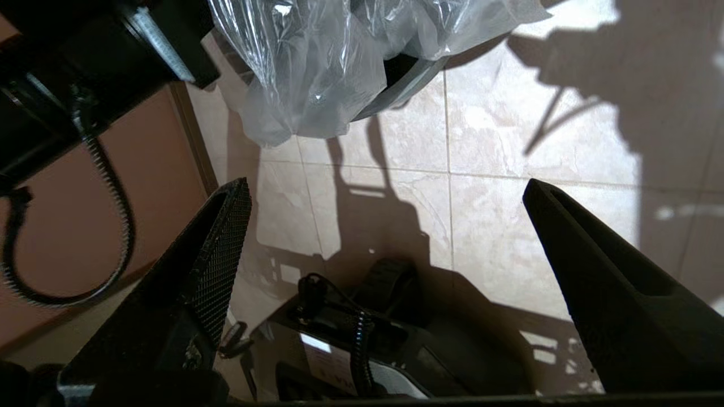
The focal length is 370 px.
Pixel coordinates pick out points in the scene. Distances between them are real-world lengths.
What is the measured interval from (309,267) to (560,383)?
0.561 metres

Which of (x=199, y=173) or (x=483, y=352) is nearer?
(x=483, y=352)

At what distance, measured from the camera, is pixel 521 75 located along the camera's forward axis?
0.464 m

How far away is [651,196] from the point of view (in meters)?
0.444

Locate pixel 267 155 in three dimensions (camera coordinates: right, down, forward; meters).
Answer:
(-0.203, -0.106, 0.786)

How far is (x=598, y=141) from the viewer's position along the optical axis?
0.449m

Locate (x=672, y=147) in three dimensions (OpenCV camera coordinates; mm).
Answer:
(356, -65, 412)

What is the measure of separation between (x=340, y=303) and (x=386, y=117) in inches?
12.13

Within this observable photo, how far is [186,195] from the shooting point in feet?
2.852

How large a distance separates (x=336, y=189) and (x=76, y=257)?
20.69 inches

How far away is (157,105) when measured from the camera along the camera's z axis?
787 millimetres

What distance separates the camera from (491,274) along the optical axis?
0.614 m

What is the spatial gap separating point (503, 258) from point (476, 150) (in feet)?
0.606

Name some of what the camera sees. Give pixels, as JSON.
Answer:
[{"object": "bin", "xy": [404, 85]}]

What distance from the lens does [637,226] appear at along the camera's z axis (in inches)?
18.34

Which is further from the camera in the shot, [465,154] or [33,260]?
[33,260]

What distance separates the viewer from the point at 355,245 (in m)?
0.758
